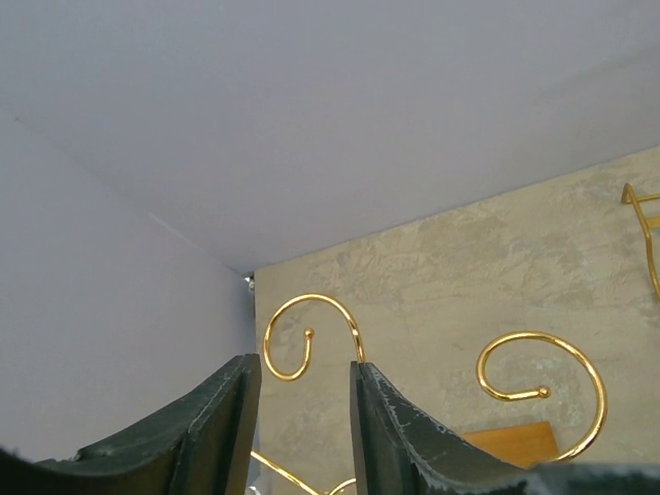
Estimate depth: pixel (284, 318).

Looks like 63.2 cm.

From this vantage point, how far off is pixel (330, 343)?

58.9 cm or so.

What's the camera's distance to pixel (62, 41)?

35.3 cm, roughly.

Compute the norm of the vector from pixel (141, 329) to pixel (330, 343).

The distance is about 23.8 cm.

